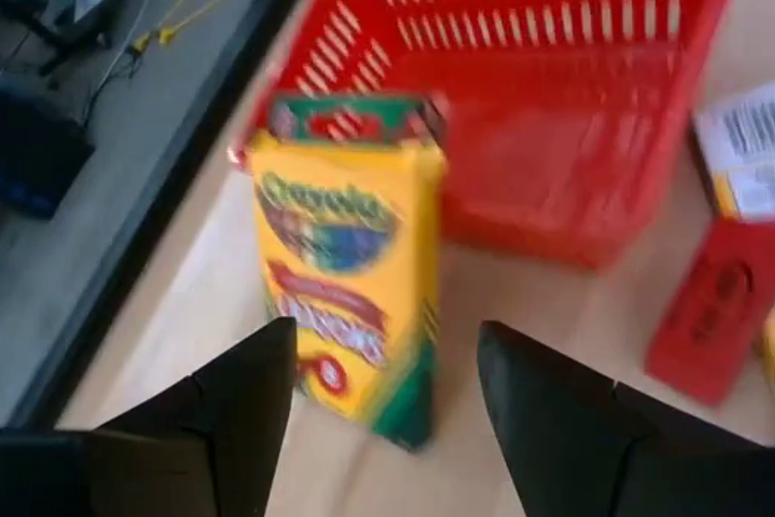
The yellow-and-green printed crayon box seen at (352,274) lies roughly 45 mm from the fingertips.
